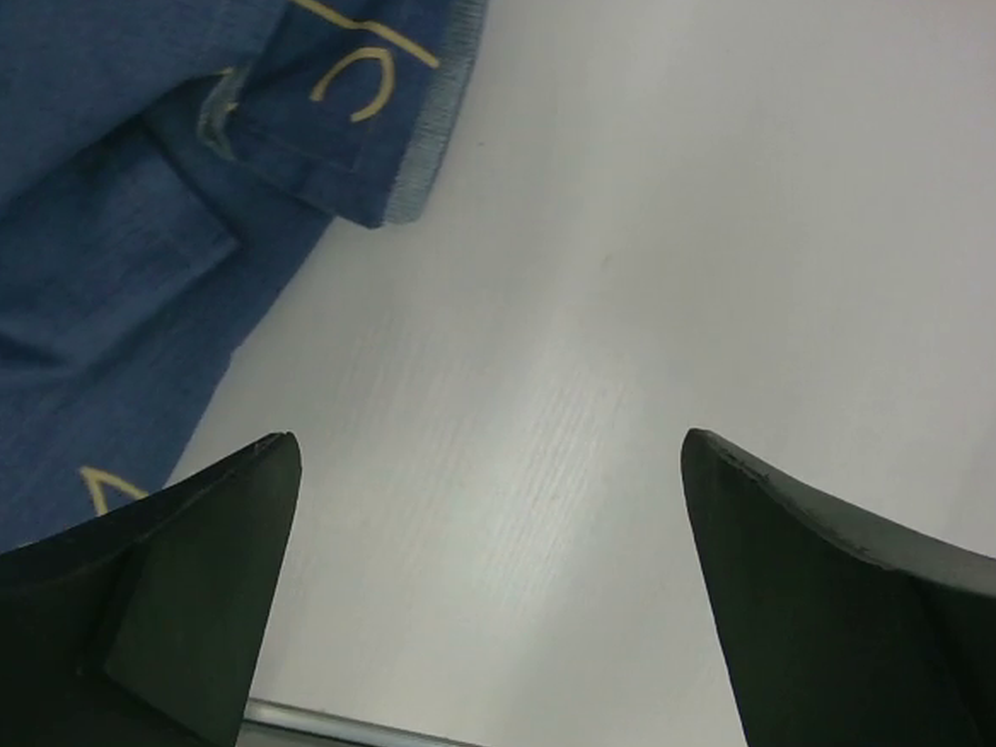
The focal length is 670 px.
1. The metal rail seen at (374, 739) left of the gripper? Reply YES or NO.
YES
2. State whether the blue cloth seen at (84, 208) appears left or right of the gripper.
left
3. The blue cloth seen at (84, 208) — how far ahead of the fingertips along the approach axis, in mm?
144
